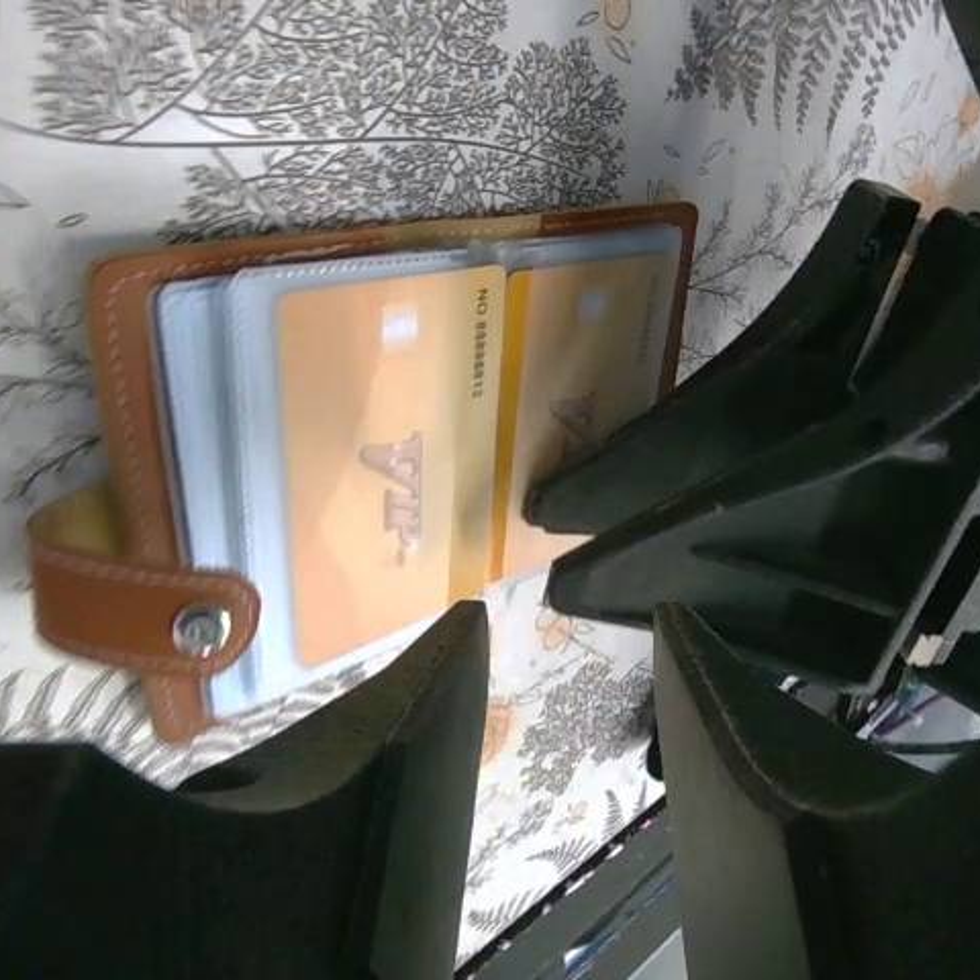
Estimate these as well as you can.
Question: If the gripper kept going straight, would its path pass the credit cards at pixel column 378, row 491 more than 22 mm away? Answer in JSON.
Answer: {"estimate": true}

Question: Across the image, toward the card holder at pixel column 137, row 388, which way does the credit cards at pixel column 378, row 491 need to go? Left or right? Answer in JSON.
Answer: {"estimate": "left"}

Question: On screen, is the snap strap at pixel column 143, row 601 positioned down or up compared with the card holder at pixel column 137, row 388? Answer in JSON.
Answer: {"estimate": "down"}

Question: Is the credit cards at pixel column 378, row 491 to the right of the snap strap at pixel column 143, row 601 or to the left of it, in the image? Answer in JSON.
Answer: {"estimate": "right"}

